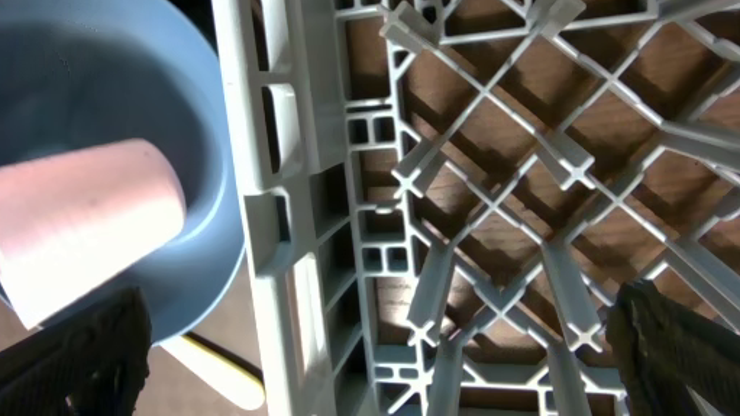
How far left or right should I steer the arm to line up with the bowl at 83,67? 17.3 cm to the left.
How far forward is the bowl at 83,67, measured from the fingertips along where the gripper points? 20.1 cm.
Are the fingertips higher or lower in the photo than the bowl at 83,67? Lower.
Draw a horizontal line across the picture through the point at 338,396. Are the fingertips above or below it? Above.
